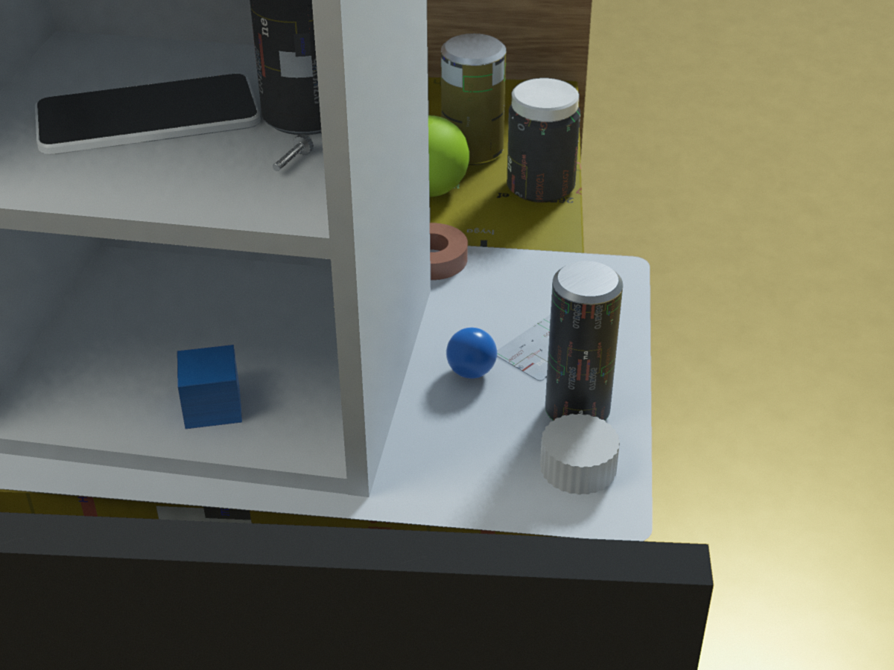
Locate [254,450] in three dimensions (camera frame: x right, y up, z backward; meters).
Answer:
(-0.148, -0.089, -0.983)

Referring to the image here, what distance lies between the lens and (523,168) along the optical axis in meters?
1.266

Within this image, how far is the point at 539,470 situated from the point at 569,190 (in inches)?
15.55

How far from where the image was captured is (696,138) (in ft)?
10.310

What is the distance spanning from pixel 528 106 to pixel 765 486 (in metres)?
1.183

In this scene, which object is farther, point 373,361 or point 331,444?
point 331,444

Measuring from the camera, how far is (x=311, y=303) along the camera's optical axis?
3.709ft

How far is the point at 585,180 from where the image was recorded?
2.988 meters

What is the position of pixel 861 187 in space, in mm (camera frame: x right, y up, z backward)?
(960, 342, -2961)

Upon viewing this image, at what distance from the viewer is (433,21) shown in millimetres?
1463

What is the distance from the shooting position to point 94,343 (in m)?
1.087

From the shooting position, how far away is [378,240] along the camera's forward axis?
0.899 metres

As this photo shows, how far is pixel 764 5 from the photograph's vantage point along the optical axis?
12.310ft

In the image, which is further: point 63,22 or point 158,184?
point 63,22

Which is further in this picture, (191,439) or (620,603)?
(191,439)

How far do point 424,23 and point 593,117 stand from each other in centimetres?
228.0

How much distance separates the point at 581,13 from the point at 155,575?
1.102 metres
